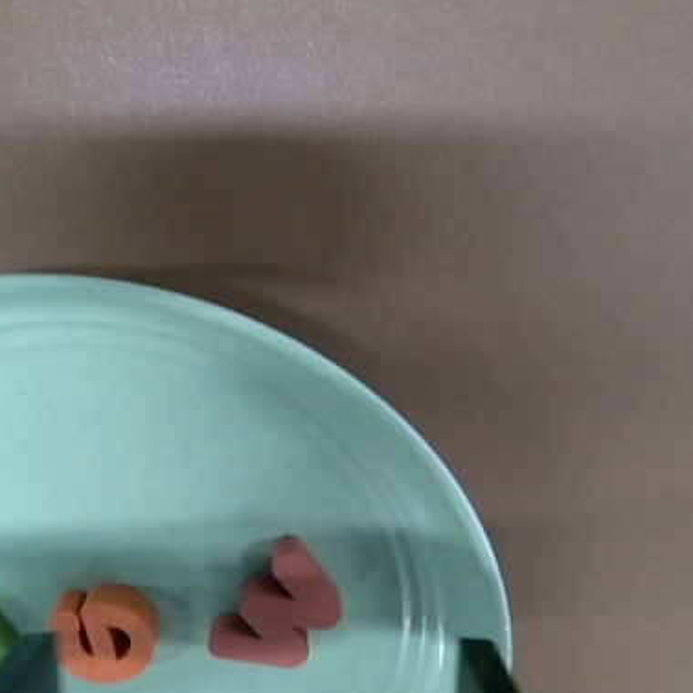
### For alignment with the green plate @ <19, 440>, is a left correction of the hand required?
Yep.

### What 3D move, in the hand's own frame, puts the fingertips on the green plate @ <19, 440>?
Left 0.056 m, up 0.050 m, forward 0.005 m.

